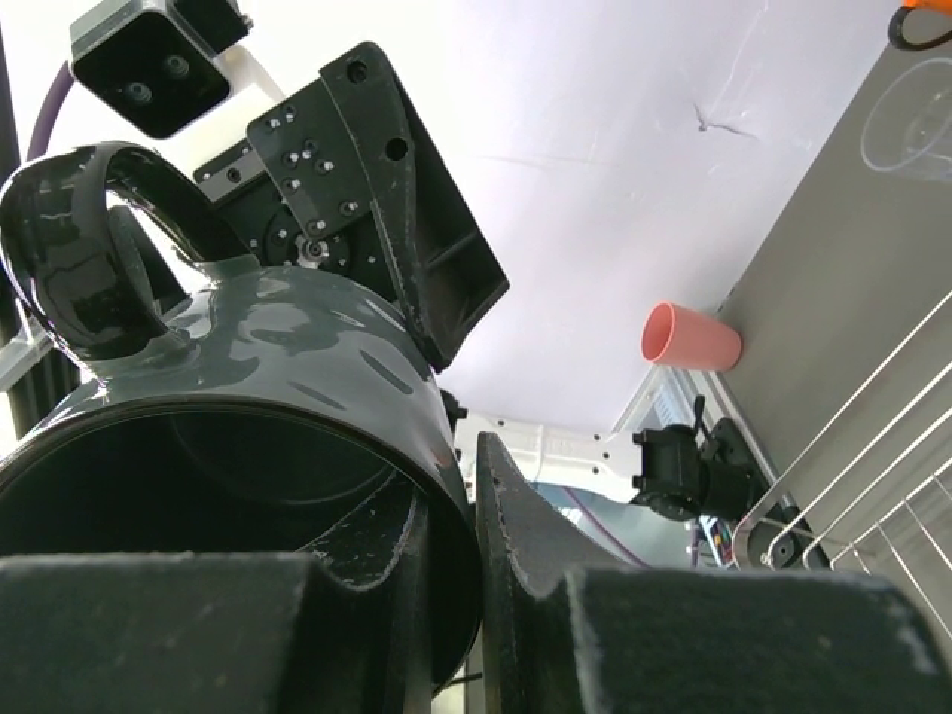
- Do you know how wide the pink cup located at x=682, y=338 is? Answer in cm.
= 7.0
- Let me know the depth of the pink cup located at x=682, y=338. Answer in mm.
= 702
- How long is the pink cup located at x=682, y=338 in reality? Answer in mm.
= 122
